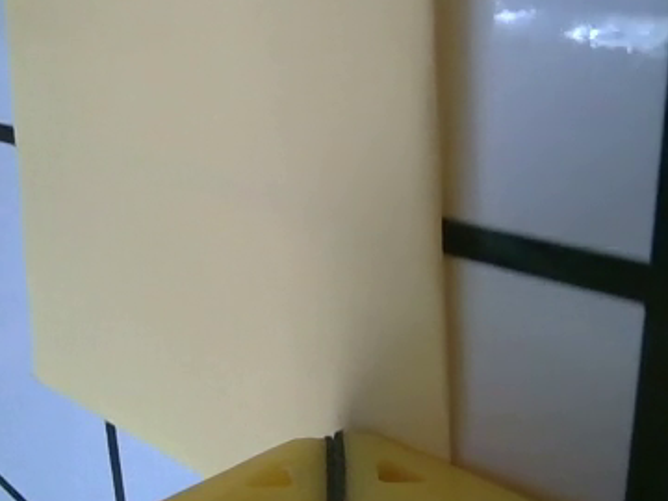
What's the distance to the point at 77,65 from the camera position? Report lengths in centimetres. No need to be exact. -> 12
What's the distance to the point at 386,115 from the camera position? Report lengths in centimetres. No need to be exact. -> 8
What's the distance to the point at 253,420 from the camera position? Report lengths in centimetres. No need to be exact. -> 11
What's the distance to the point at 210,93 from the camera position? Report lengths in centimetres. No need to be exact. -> 10
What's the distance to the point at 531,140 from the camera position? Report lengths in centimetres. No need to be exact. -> 7
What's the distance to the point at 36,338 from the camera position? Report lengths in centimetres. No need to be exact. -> 16
